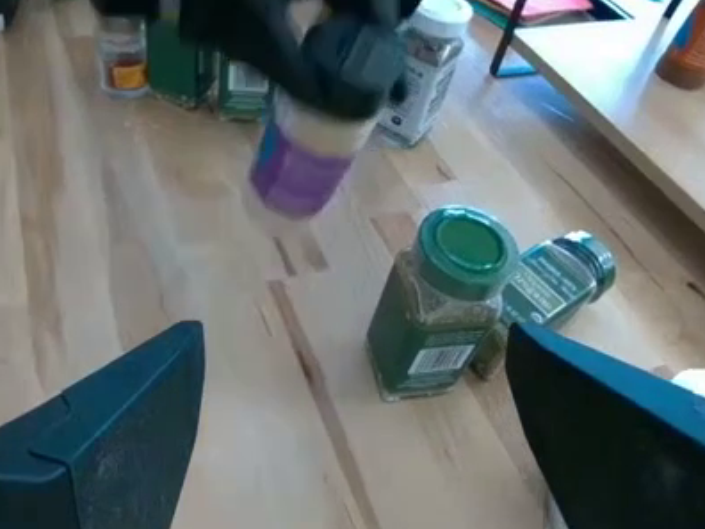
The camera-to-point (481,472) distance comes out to 0.30 meters.
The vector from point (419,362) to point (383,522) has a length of 0.08 meters.
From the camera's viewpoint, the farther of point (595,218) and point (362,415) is point (595,218).
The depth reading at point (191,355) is 0.09 meters.
